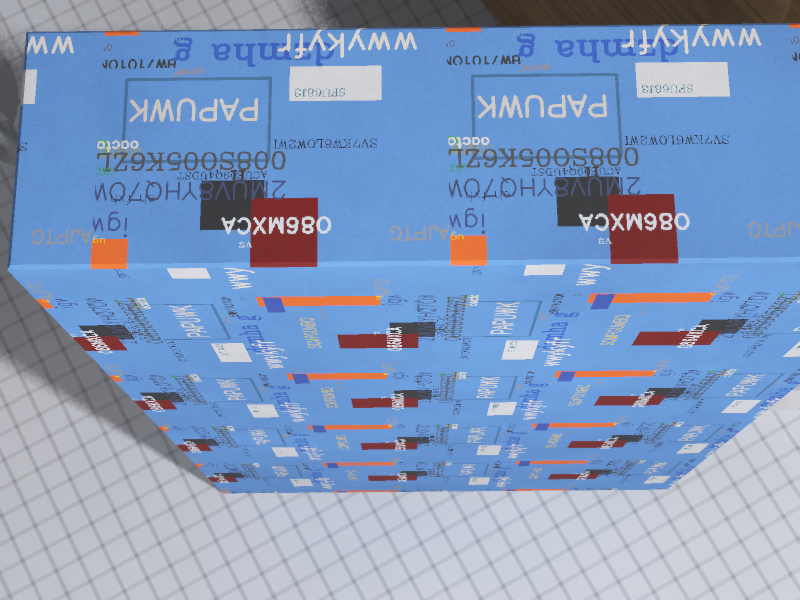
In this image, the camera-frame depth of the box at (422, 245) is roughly 0.261 meters.
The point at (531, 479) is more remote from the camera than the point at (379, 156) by 0.259 meters.
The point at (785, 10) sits 0.408 meters from the camera.
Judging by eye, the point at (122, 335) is 0.309 meters from the camera.
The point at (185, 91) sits 0.271 meters from the camera.
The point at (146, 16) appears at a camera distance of 0.619 meters.
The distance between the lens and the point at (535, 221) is 0.262 meters.
